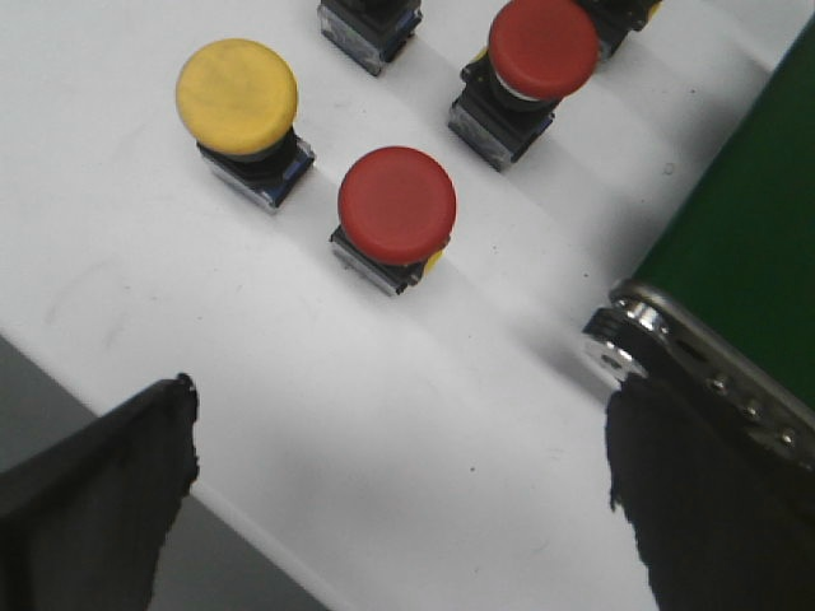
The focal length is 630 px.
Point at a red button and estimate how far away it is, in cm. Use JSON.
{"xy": [397, 194], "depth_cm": 20.2}
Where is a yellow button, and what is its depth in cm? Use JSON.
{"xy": [236, 88], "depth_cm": 20.1}
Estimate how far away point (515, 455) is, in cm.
26.5
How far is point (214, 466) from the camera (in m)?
0.251
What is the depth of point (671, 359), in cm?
20.8
